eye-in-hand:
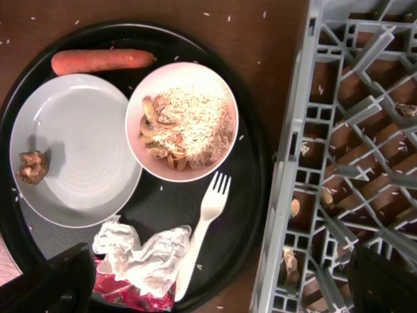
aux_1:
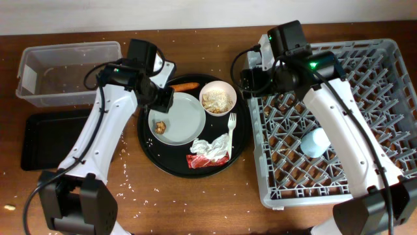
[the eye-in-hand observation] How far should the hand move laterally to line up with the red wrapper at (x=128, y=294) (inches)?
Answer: left by 4.1in
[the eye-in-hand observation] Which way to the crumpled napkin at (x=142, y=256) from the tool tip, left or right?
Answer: left
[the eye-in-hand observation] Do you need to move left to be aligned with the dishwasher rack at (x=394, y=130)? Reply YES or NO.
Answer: NO
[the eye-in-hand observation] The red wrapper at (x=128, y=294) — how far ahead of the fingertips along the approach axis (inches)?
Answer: 6.3in
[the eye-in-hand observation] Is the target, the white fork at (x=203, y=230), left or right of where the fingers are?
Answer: left
